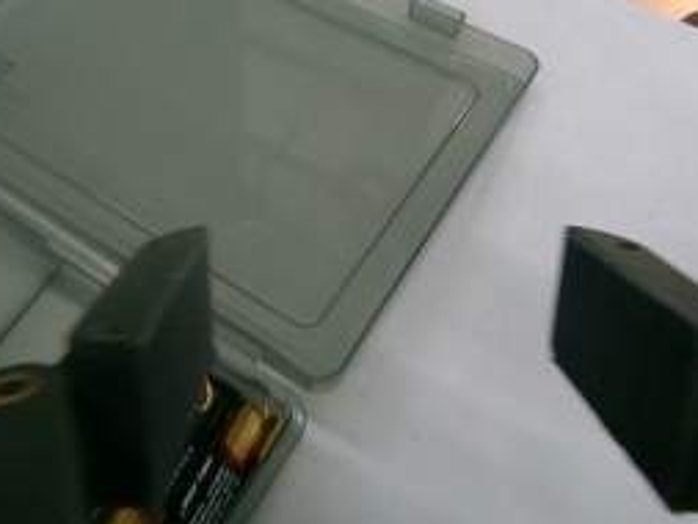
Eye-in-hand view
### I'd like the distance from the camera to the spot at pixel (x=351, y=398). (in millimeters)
approximately 175 millimeters

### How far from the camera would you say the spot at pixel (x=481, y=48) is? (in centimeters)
approximately 20.8 centimeters

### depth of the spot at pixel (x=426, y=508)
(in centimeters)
approximately 16.4 centimeters

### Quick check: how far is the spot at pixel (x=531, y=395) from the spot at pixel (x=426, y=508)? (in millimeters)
approximately 43 millimeters

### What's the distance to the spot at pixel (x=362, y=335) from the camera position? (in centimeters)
approximately 18.1 centimeters

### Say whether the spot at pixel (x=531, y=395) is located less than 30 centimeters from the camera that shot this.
yes

